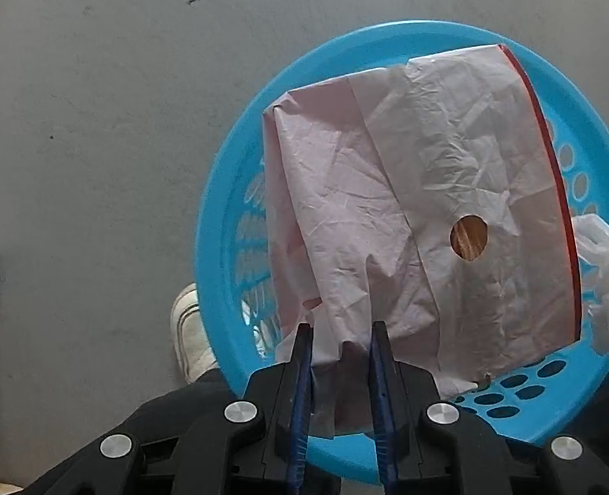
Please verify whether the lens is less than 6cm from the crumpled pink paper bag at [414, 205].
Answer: no
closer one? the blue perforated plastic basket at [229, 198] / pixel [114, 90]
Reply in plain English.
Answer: It looks like the blue perforated plastic basket at [229, 198] is nearer.
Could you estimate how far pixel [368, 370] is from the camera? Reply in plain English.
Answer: It's 10.6cm away.
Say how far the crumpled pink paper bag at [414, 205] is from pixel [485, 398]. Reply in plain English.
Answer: About 20.5cm, straight-line.
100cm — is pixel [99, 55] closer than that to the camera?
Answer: yes
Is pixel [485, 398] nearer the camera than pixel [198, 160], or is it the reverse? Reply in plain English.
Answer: Pretty sure it's pixel [485, 398].
